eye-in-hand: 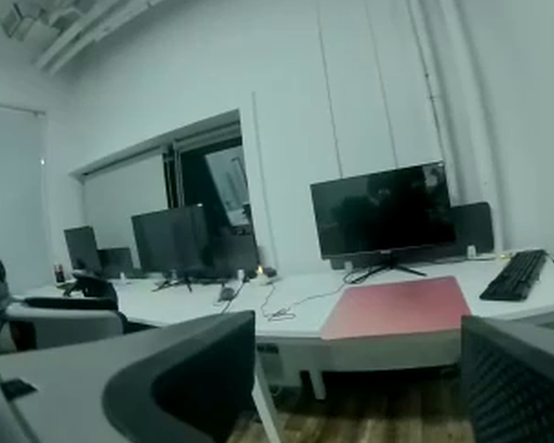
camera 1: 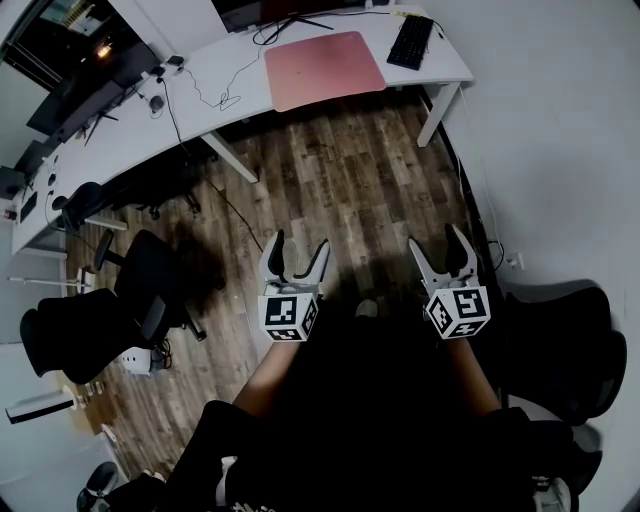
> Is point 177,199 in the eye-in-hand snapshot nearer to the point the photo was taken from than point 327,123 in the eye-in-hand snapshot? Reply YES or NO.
NO
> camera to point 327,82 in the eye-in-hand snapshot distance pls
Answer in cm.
143.4 centimetres
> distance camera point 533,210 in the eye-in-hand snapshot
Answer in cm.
96.7 centimetres
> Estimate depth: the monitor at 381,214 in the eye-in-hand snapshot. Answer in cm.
115.4 centimetres
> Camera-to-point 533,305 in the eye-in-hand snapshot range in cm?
54.9 centimetres
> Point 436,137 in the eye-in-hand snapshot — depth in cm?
112.6 centimetres
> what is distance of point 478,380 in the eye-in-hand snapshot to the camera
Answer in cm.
6.3 centimetres
